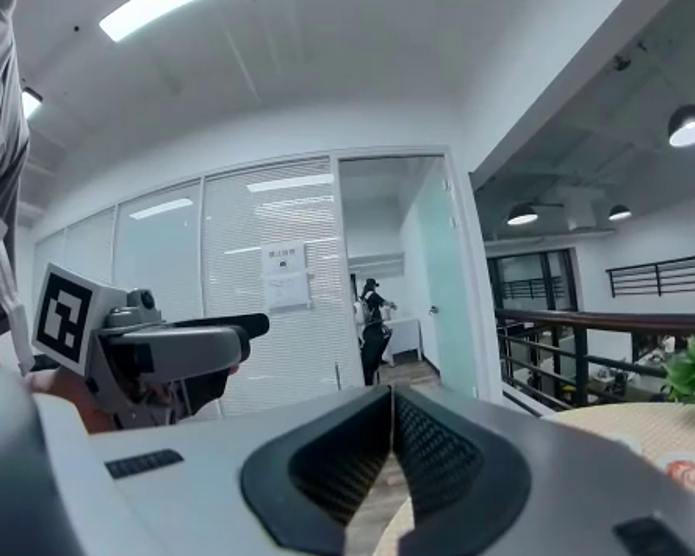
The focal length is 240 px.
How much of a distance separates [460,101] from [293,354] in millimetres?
2470

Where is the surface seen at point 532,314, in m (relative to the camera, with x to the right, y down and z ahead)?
(1.235, 0.256, 1.278)

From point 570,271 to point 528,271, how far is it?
4.080 feet

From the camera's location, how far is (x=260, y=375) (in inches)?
64.88

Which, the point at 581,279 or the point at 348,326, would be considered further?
the point at 581,279

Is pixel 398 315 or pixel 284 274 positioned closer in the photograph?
pixel 284 274

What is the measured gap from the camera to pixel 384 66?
5.841ft

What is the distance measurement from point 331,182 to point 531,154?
3796mm

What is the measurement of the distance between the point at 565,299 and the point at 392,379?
556.2cm

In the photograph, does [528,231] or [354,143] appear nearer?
[354,143]

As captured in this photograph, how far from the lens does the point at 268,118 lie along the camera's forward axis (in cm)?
181.8

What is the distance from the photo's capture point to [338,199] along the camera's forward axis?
67.79 inches

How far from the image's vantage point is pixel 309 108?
70.68 inches

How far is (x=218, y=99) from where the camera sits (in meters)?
1.887

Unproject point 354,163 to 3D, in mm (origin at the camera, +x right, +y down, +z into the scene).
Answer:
(36, -951, 1858)

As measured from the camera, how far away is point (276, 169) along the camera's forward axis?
5.827 ft

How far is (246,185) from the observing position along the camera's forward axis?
1.781 m

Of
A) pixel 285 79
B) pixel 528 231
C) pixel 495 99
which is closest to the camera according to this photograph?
pixel 495 99

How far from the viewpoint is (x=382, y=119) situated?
5.701ft

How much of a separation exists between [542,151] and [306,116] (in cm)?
392.1

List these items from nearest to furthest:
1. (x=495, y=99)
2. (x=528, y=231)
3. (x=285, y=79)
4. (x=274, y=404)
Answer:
(x=495, y=99)
(x=274, y=404)
(x=285, y=79)
(x=528, y=231)

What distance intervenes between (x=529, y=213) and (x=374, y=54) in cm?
321.5

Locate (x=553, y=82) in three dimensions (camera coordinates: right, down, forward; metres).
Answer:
(0.939, -0.963, 0.653)
